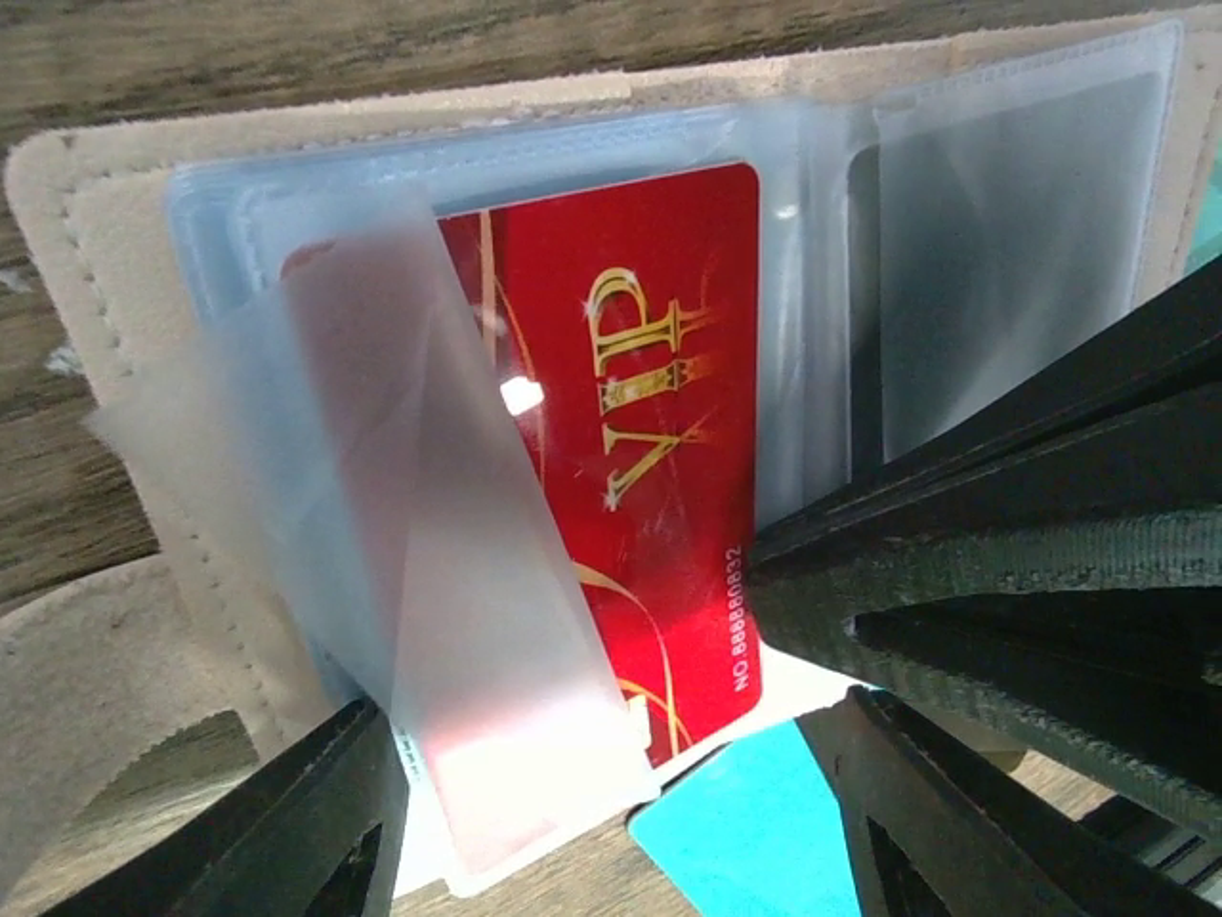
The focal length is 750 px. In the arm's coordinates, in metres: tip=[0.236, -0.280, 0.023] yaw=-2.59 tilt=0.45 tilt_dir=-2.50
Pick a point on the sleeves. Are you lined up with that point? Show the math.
Sleeves: pixel (459, 631)
Spot straight below the gripper: (587, 684)
Error right in the picture ≈ -0.016 m
Error up in the picture ≈ 0.014 m
Picture right, in the arm's axes = (cos(yaw), sin(yaw)) = (cos(-2.59), sin(-2.59)) = (-0.852, -0.524)
Picture up, in the arm's axes = (-sin(yaw), cos(yaw)) = (0.524, -0.852)
Move = error right × picture right + error up × picture up = -0.016 × (-0.852, -0.524) + 0.014 × (0.524, -0.852) = (0.021, -0.004) m
Target = tip + move = (0.236, -0.280) + (0.021, -0.004) = (0.257, -0.284) m
Length of the move = √(0.021² + (-0.004)²) = 0.021 m
Lined up (within 0.02 m)? 0.021 ≥ 0.02, so no
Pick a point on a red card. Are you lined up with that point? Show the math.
Red card: pixel (650, 383)
Spot straight below the gripper: (587, 684)
Error right in the picture ≈ 0.012 m
Error up in the picture ≈ 0.042 m
Picture right, in the arm's axes = (cos(yaw), sin(yaw)) = (cos(-2.59), sin(-2.59)) = (-0.852, -0.524)
Picture up, in the arm's axes = (-sin(yaw), cos(yaw)) = (0.524, -0.852)
Move = error right × picture right + error up × picture up = 0.012 × (-0.852, -0.524) + 0.042 × (0.524, -0.852) = (0.012, -0.042) m
Target = tip + move = (0.236, -0.280) + (0.012, -0.042) = (0.248, -0.322) m
Length of the move = √(0.012² + (-0.042)²) = 0.044 m
Lined up (within 0.02 m)? 0.044 ≥ 0.02, so no
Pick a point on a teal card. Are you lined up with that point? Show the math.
Teal card: pixel (755, 831)
Spot straight below the gripper: (587, 684)
Error right in the picture ≈ 0.038 m
Error up in the picture ≈ -0.055 m
Picture right, in the arm's axes = (cos(yaw), sin(yaw)) = (cos(-2.59), sin(-2.59)) = (-0.852, -0.524)
Picture up, in the arm's axes = (-sin(yaw), cos(yaw)) = (0.524, -0.852)
Move = error right × picture right + error up × picture up = 0.038 × (-0.852, -0.524) + (-0.055) × (0.524, -0.852) = (-0.061, 0.027) m
Target = tip + move = (0.236, -0.280) + (-0.061, 0.027) = (0.175, -0.253) m
Length of the move = √((-0.061)² + 0.027²) = 0.067 m
Lined up (within 0.02 m)? 0.067 ≥ 0.02, so no
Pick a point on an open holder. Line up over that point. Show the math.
Open holder: pixel (115, 230)
Spot straight below the gripper: (587, 684)
Error right in the picture ≈ -0.042 m
Error up in the picture ≈ 0.063 m
Picture right, in the arm's axes = (cos(yaw), sin(yaw)) = (cos(-2.59), sin(-2.59)) = (-0.852, -0.524)
Picture up, in the arm's axes = (-sin(yaw), cos(yaw)) = (0.524, -0.852)
Move = error right × picture right + error up × picture up = -0.042 × (-0.852, -0.524) + 0.063 × (0.524, -0.852) = (0.069, -0.032) m
Target = tip + move = (0.236, -0.280) + (0.069, -0.032) = (0.305, -0.312) m
Length of the move = √(0.069² + (-0.032)²) = 0.076 m
Lined up to begin with (within 0.02 m)? 0.076 ≥ 0.02, so no
